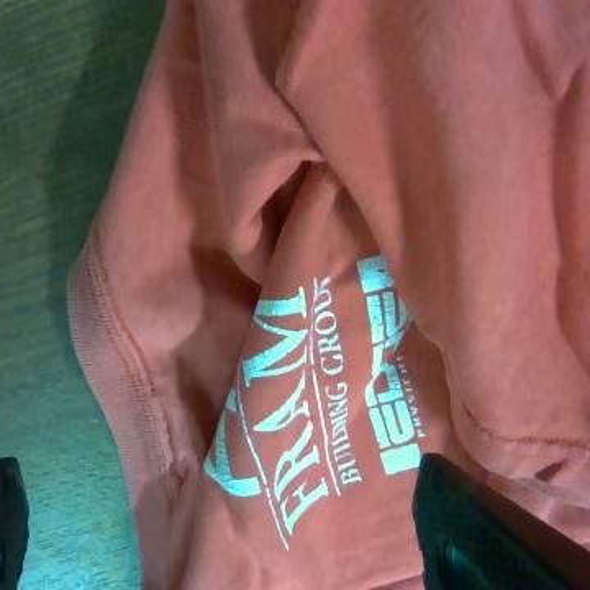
**Question:** Gripper-to-T-shirt at pixel 410,267 alignment offset, please.
A. right 5.2 cm; up 1.4 cm B. left 5.2 cm; up 1.4 cm
**Answer:** A

**Question:** how much further forward from the jaw tips to the T-shirt at pixel 410,267
A. 26.3 cm B. 13.1 cm C. 6.5 cm
**Answer:** C

